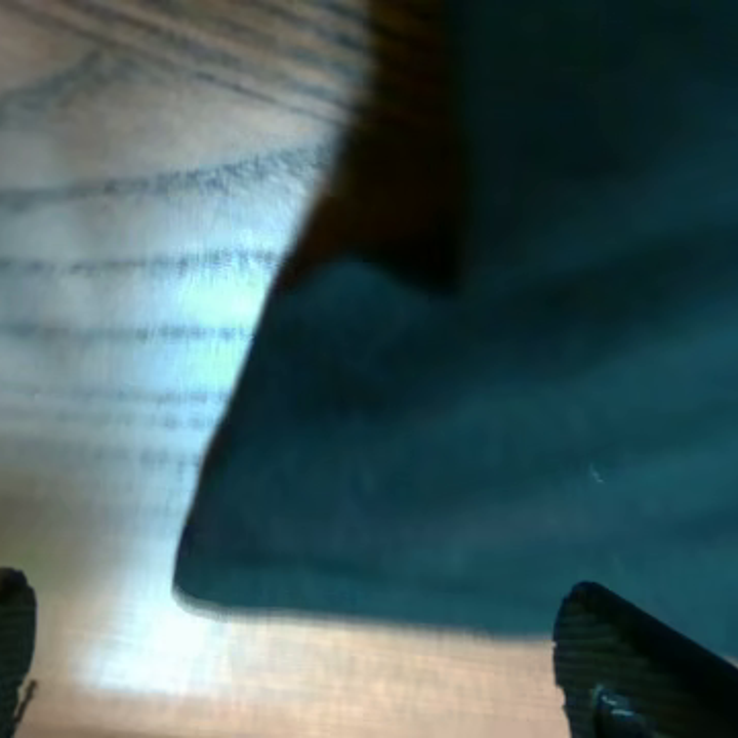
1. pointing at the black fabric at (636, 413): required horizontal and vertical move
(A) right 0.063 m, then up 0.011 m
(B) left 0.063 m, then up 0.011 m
(A)
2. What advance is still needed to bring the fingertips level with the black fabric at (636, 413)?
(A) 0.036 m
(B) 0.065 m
(A)
